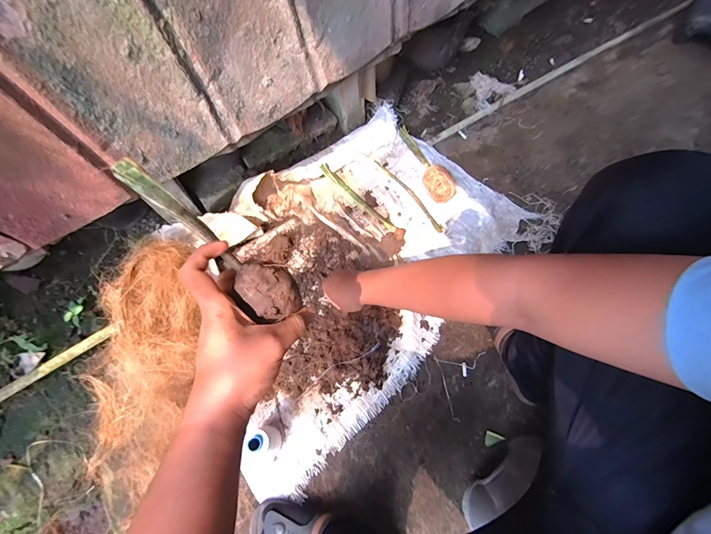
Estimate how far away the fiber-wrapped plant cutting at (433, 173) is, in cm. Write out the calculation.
Opposite edges: (403, 124), (449, 200)
Real size: about 23.8 cm
Size in the image = sqrt((449 - 403)^2 + (200 - 124)^2) = 89 px
Focal length: about 320 px
Distance from the camera = focal length * real size / size in the image = 320 * 23.8 / 89 = 85.6 cm
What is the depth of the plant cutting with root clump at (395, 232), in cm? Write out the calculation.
Opposite edges: (326, 163), (398, 258)
Real size: about 31.0 cm
Size in the image = sqrt((398 - 326)^2 + (258 - 163)^2) = 119 px
Distance from the camera = focal length * real size / size in the image = 320 * 31.0 / 119 = 83.4 cm
